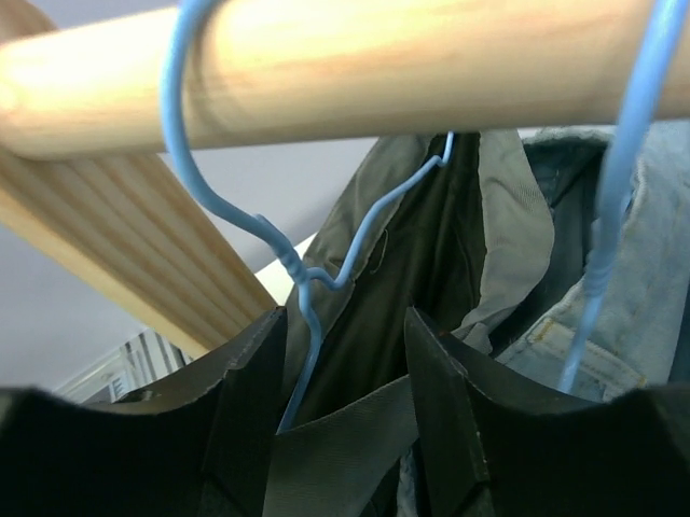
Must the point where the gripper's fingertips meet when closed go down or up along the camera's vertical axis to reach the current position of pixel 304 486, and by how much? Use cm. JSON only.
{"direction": "down", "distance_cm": 5.2}

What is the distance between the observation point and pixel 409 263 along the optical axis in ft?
0.842

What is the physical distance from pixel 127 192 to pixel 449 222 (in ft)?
0.603

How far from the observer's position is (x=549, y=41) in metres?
0.058

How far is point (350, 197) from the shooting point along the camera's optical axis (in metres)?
0.284

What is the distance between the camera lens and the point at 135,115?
8.3 centimetres

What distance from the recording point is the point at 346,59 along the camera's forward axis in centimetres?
6.7

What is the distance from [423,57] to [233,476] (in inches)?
3.27

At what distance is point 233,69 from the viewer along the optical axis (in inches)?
2.89

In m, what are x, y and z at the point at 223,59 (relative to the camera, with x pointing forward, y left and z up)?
(0.073, 0.022, 0.036)

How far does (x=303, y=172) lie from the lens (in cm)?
74.6

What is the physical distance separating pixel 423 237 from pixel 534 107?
197mm

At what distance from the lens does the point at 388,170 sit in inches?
11.14

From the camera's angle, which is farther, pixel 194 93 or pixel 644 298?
pixel 644 298

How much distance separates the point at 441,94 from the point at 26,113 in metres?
0.087

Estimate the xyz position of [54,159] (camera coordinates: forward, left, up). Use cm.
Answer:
(10.4, 7.4, 2.6)

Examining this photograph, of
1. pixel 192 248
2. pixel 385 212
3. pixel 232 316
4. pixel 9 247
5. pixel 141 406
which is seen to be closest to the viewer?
pixel 141 406

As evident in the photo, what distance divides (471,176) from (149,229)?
19.9 cm

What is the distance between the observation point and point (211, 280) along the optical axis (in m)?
0.172

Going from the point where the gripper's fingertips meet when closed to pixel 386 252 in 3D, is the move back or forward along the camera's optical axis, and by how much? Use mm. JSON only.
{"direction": "forward", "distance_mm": 117}

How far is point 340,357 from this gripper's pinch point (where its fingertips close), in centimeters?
9.9

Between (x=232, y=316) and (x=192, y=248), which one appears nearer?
(x=192, y=248)

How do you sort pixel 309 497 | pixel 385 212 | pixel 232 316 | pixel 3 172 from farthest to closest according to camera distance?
pixel 385 212 > pixel 232 316 > pixel 309 497 > pixel 3 172

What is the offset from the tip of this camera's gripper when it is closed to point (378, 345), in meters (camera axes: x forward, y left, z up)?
(0.092, -0.019, -0.027)

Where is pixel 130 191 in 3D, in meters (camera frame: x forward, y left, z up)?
(0.132, 0.069, 0.023)

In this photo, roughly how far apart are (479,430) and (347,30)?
0.067 metres
